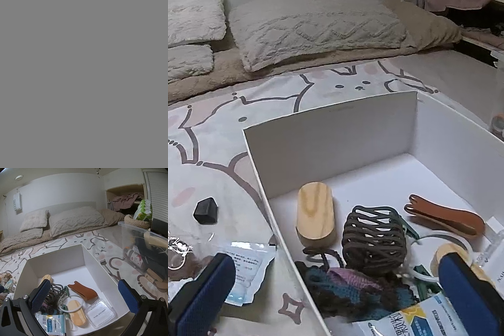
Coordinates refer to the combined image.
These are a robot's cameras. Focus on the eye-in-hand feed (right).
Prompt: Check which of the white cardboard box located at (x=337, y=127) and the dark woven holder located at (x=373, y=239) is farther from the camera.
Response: The white cardboard box.

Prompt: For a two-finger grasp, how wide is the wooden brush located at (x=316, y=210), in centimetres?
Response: About 4.5cm.

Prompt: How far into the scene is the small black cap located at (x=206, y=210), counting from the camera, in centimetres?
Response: About 28.5cm.

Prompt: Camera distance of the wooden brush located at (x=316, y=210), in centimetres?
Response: About 28.4cm.

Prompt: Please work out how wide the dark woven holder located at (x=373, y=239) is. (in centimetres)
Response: About 6.1cm.

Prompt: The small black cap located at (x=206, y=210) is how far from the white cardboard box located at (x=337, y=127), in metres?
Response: About 0.204m.

